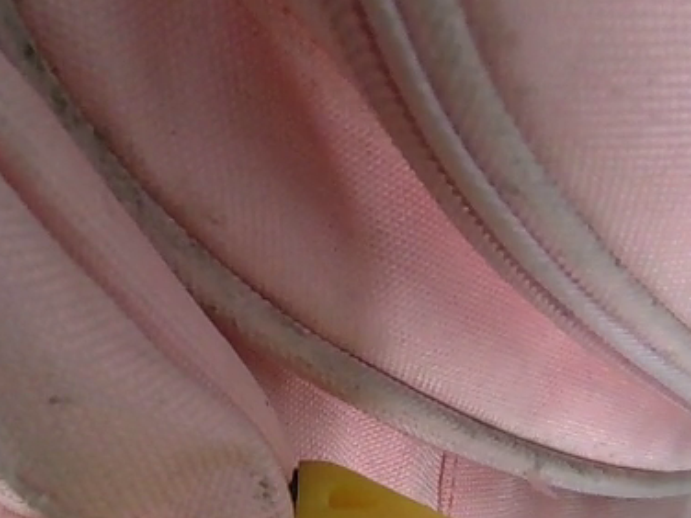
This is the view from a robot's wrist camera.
Query: For my depth test, please say which of point (146, 480) and point (612, 239) is the farther object. Tell me briefly.
Result: Point (612, 239), I'd say.
Query: Report the depth value at point (258, 204). Tell me briefly.
Result: I'd estimate 94 millimetres.
Query: What's the camera's distance to point (289, 43)? Tell me briefly.
Result: I'd estimate 87 millimetres.
Query: Estimate the distance from the camera to point (204, 405). Tell me briefly.
Result: Point (204, 405) sits about 71 millimetres away.
Query: How far is point (289, 43) to point (399, 57)? Tell me briefly.
Result: The distance is about 15 millimetres.
Query: Less than 200 millimetres from the camera: is that where point (399, 57) is?
Result: yes
